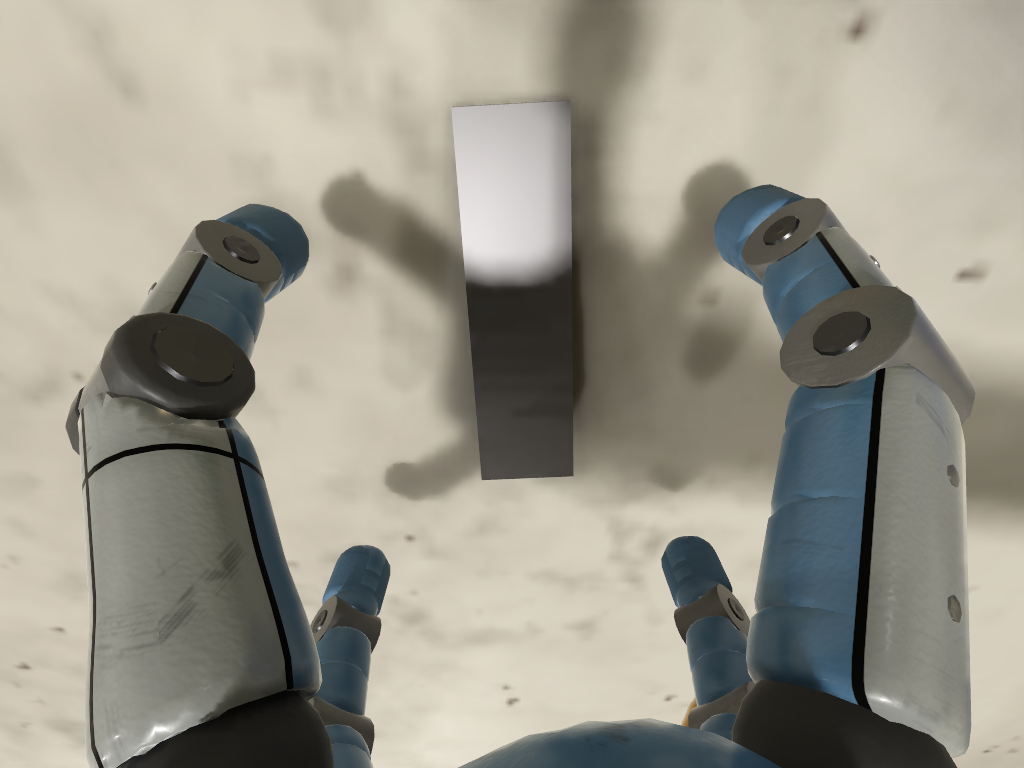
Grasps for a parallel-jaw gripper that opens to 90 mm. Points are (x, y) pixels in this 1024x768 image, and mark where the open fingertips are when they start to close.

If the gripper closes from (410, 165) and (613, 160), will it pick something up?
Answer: No

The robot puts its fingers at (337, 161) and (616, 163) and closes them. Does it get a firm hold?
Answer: No

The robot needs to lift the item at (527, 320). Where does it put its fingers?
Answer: [[431, 318], [607, 309]]

